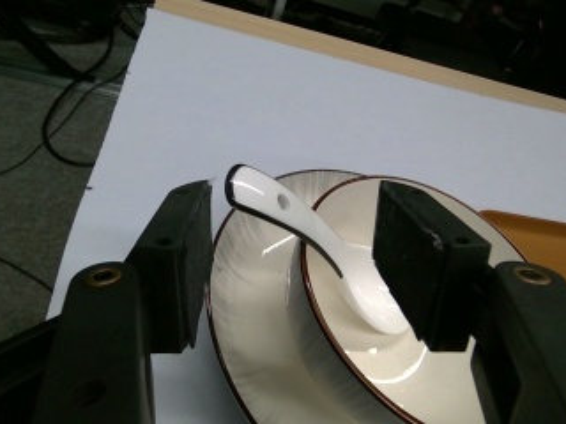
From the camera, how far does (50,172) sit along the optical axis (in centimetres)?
99.3

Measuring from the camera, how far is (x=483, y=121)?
1.382ft

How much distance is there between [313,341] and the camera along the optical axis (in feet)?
0.445

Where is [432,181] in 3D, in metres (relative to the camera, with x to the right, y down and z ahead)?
(0.123, -0.026, 0.322)

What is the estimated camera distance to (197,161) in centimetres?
26.2

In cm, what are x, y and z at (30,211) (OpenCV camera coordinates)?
(-61.5, -0.2, 90.8)

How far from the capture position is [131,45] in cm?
144.8

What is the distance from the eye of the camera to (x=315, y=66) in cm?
39.4

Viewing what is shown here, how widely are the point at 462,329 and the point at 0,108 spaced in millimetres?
1337

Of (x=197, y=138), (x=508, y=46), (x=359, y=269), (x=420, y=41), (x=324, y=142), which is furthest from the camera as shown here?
(x=508, y=46)

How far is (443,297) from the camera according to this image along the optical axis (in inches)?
3.17

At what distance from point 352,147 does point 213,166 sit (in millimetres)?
124

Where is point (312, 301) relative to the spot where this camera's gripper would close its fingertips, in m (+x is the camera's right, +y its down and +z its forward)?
(0.004, 0.029, 0.022)

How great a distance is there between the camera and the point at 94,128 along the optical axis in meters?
1.133

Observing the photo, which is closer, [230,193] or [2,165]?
[230,193]

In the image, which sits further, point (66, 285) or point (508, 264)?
point (66, 285)

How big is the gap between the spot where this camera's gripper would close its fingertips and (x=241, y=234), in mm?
95

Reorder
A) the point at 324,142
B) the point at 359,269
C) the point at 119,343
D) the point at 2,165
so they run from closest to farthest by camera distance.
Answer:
1. the point at 119,343
2. the point at 359,269
3. the point at 324,142
4. the point at 2,165

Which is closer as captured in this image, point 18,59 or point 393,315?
point 393,315

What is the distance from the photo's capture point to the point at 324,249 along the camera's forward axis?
15.6 centimetres

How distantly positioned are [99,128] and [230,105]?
0.987 meters

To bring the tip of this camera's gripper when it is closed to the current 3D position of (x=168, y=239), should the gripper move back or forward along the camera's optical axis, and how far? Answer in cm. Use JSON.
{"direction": "back", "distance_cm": 3.4}

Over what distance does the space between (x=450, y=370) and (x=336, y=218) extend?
98 mm

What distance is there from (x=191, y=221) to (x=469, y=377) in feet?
0.574

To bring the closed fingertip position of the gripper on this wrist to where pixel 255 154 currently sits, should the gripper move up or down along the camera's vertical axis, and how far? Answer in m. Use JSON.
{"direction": "up", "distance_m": 0.045}

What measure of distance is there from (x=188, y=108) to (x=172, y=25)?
5.01 inches

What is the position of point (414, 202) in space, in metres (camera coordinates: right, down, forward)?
(0.033, -0.002, 0.096)
